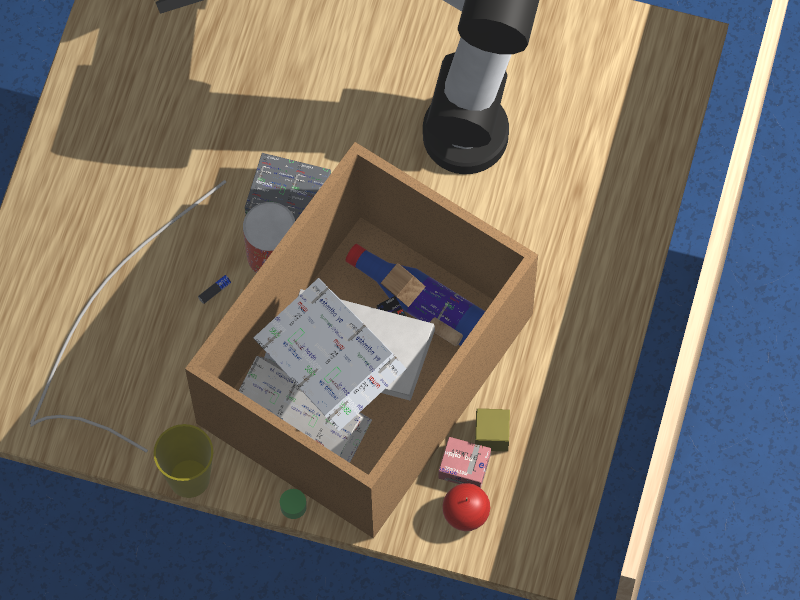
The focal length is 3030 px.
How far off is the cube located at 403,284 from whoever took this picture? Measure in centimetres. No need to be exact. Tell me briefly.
The camera is 412 centimetres from the cube located at 403,284.

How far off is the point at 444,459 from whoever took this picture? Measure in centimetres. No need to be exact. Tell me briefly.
Approximately 417 centimetres.

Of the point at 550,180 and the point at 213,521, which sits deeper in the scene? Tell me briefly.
The point at 213,521 lies farther out.

